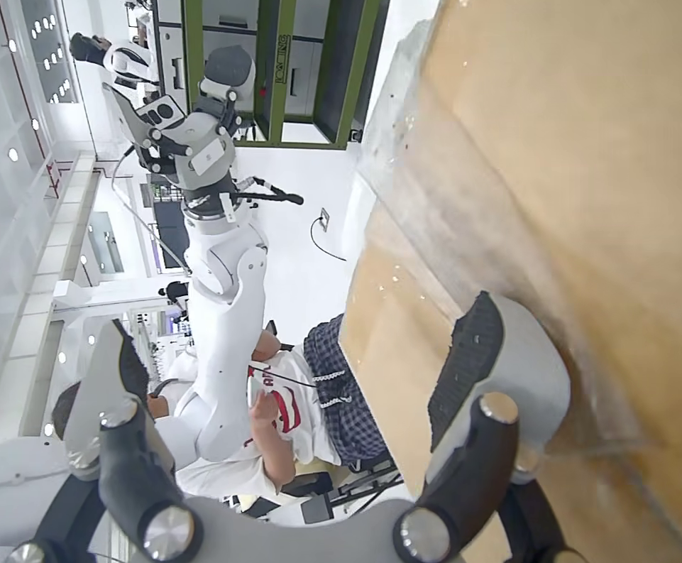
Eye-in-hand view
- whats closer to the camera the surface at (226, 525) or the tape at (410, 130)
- The surface at (226, 525).
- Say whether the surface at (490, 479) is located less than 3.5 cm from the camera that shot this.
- No.
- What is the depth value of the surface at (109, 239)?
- 517.1 cm.
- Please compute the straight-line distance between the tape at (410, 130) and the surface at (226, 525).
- 13.9 cm.
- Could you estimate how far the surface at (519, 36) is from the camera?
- 8.8 cm.
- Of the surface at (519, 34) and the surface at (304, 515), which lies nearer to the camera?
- The surface at (519, 34).
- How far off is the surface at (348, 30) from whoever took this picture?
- 128.6 cm.
